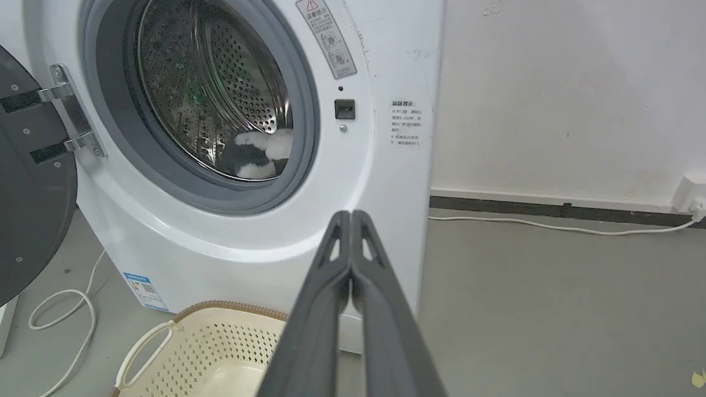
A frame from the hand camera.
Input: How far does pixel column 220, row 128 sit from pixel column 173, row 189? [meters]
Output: Around 0.20 m
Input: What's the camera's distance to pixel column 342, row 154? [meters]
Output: Around 0.37 m
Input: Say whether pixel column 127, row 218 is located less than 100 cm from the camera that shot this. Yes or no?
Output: Yes
